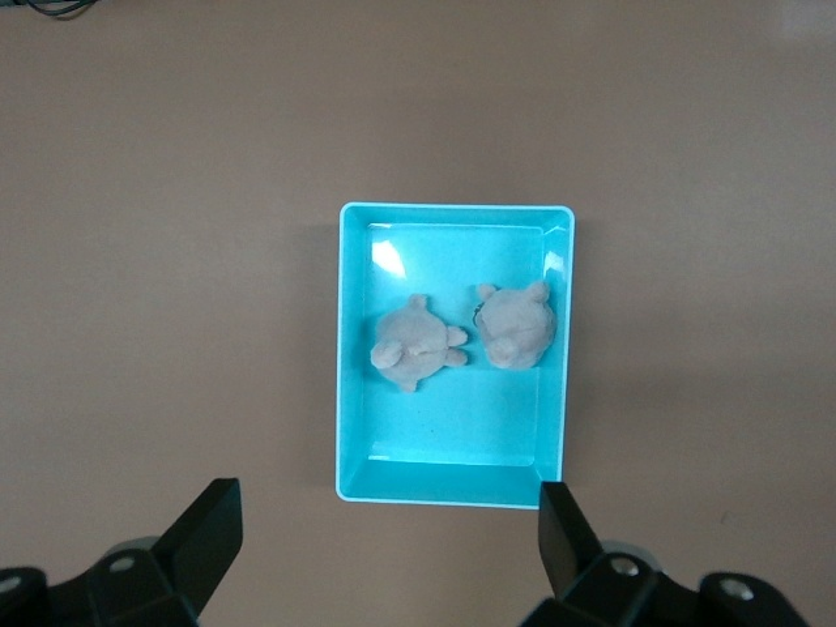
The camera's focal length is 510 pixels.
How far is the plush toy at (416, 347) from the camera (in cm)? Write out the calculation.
Physical size: about 9.0 cm
Opposite edges: (387, 377), (442, 322)
Apparent size = sqrt((442 - 387)^2 + (377 - 322)^2) = 78 px
Depth = focal length * physical size / apparent size = 510 * 9.0 / 78 = 58.8 cm
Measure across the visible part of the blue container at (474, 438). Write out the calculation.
Physical size: about 24.7 cm
Opposite edges: (339, 350), (567, 358)
Apparent size = sqrt((567 - 339)^2 + (358 - 350)^2) = 228 px
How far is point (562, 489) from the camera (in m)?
0.145
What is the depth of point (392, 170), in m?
0.622
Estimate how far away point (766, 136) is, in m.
0.599
